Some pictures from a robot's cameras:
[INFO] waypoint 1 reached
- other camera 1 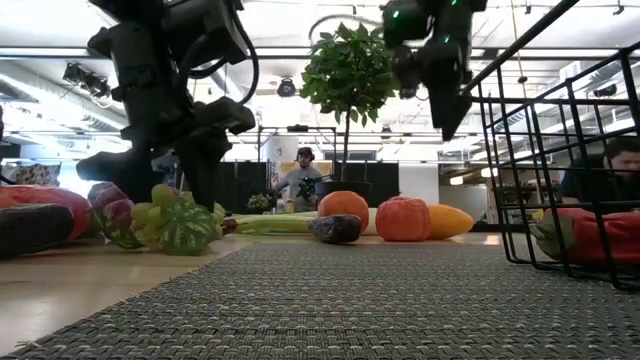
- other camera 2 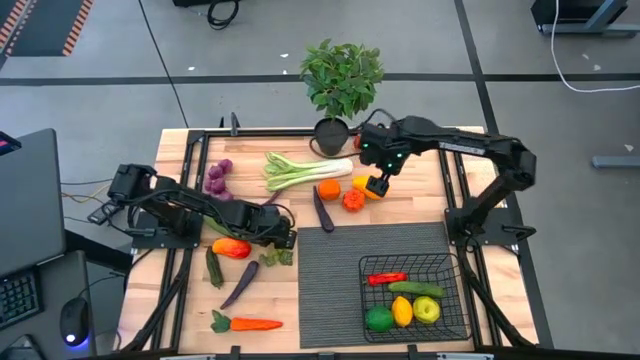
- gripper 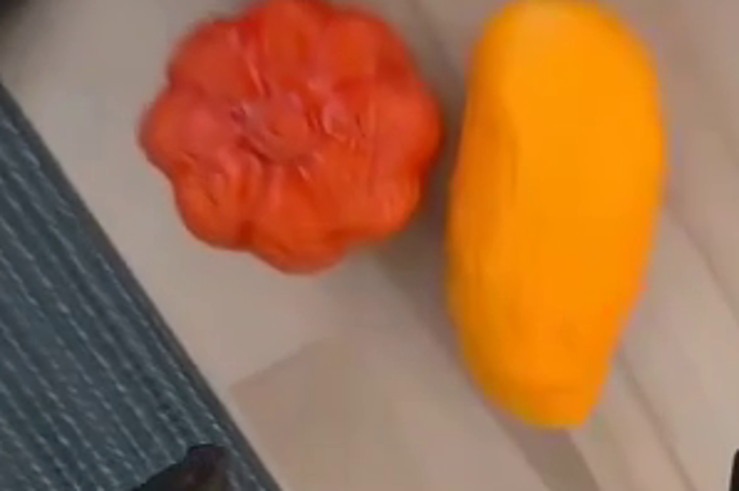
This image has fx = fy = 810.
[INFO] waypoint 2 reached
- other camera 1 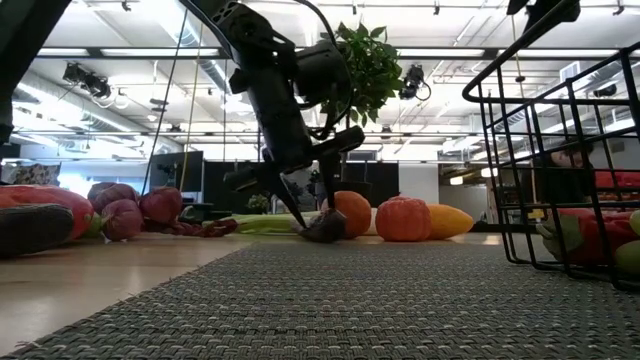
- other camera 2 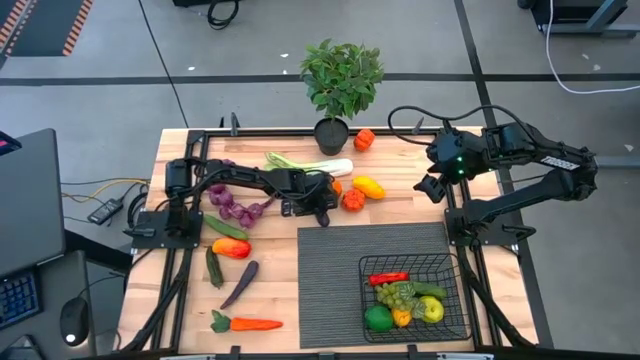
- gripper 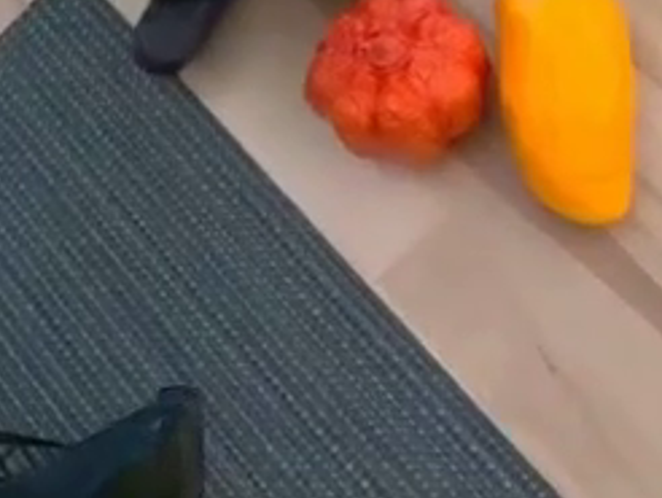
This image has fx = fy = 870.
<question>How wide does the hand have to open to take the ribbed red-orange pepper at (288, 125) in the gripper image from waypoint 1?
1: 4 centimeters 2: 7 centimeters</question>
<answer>2</answer>
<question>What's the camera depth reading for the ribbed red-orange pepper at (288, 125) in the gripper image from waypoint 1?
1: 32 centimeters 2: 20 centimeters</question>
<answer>2</answer>
